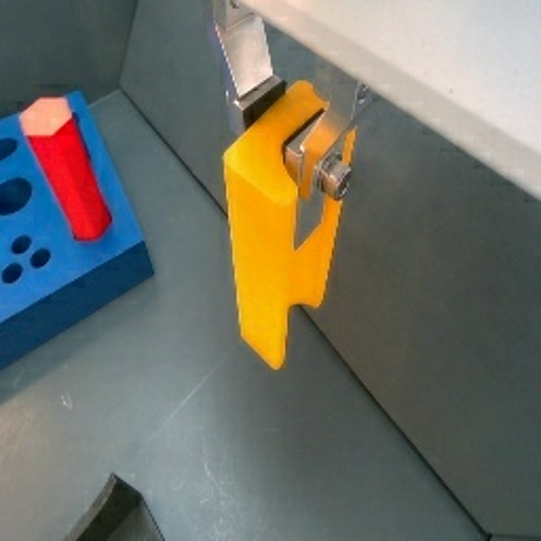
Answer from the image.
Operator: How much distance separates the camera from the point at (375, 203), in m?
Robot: 0.322 meters
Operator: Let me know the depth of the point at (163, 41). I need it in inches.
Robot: 18.5 inches
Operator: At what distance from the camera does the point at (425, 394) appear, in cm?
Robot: 30.2 centimeters
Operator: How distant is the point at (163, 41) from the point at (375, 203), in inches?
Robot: 13.9 inches
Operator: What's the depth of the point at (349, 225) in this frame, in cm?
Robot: 33.6 centimeters
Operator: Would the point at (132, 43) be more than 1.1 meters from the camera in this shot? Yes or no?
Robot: No
